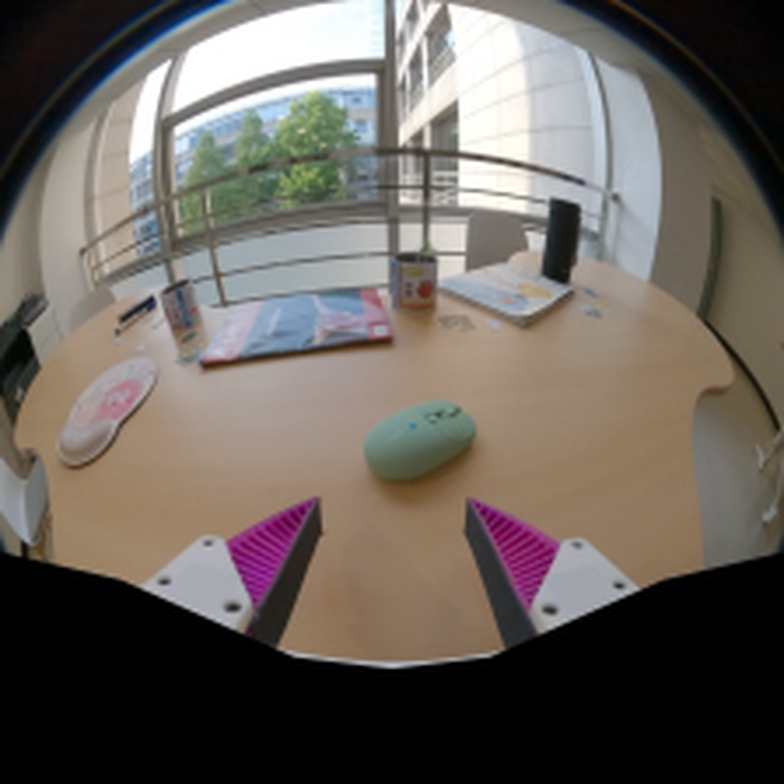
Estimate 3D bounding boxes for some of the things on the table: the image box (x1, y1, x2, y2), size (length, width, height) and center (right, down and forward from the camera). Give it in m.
1. green computer mouse: [364, 399, 476, 480]; [0.087, 0.050, 0.034]; [0.024, 0.043, 0.247] m

